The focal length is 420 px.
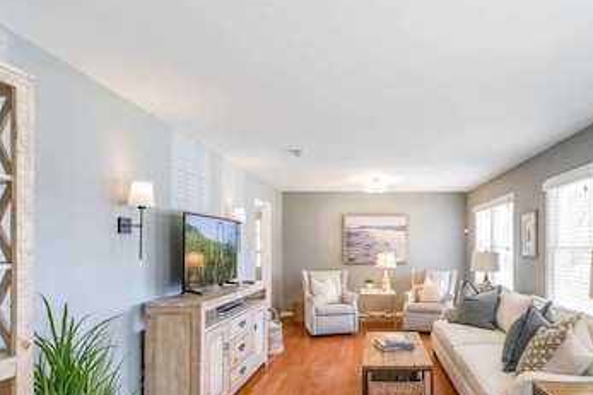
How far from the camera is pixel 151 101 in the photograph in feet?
10.9

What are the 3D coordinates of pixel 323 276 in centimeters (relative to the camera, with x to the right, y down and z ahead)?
(50, 131, 675)

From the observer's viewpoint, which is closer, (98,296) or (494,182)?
(98,296)

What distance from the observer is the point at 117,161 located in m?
3.16

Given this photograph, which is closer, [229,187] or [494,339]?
[494,339]

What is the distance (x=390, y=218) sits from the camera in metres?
7.53

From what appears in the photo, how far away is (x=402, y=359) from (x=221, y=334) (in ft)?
4.87

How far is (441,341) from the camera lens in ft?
13.4

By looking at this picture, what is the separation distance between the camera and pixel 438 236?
24.3 ft

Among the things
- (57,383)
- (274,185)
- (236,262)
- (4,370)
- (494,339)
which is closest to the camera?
(4,370)

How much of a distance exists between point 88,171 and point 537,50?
266 centimetres

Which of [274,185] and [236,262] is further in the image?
[274,185]

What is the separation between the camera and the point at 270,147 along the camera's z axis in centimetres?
454

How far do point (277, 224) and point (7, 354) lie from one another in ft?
19.7

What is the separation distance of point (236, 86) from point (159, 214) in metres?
1.39

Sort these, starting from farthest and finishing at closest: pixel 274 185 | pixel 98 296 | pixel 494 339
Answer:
pixel 274 185 → pixel 494 339 → pixel 98 296

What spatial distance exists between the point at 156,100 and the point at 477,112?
91.3 inches

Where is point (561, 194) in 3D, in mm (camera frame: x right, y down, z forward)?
(2670, -38, 3849)

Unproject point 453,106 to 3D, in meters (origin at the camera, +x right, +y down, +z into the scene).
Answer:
(1.16, -0.65, 3.00)

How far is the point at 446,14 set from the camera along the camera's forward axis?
184 centimetres

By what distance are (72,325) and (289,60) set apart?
182 centimetres

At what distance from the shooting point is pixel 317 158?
16.2 feet

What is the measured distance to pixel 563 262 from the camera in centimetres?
371
